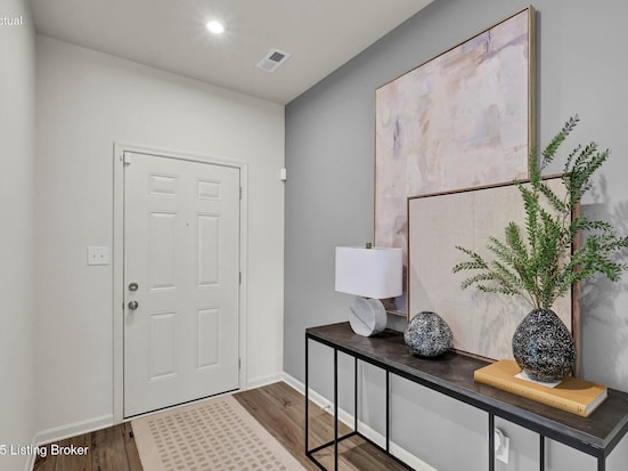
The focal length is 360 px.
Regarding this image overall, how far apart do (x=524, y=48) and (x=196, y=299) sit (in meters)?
2.62

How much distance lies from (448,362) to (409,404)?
0.60 m

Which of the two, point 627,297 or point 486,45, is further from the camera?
point 486,45

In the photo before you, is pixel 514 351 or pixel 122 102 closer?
pixel 514 351

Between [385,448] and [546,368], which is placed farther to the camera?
[385,448]

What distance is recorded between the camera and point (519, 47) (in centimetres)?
146

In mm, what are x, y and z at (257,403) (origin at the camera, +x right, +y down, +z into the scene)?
(-440, 1305, 2805)

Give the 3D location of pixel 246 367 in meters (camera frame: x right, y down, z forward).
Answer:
(-0.57, 1.13, 3.08)

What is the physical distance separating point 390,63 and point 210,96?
1524 millimetres

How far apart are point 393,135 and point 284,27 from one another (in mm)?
926

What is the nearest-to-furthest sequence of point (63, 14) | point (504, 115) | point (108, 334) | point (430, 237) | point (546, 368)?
point (546, 368), point (504, 115), point (430, 237), point (63, 14), point (108, 334)

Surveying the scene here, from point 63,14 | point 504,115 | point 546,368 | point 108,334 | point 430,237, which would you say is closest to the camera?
point 546,368

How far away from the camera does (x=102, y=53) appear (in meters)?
2.52

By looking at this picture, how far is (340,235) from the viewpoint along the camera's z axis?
257cm

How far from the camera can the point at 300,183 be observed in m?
3.06

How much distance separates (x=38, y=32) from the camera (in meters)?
2.31

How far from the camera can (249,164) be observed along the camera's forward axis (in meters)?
3.10

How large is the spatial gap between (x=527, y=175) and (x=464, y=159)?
0.32 metres

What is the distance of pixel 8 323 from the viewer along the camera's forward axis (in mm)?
1509

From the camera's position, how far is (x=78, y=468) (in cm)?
207

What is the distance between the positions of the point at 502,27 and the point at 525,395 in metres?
1.48

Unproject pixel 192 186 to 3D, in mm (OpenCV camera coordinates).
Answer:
(-946, -382, 2829)

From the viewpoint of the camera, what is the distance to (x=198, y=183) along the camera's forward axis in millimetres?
2860
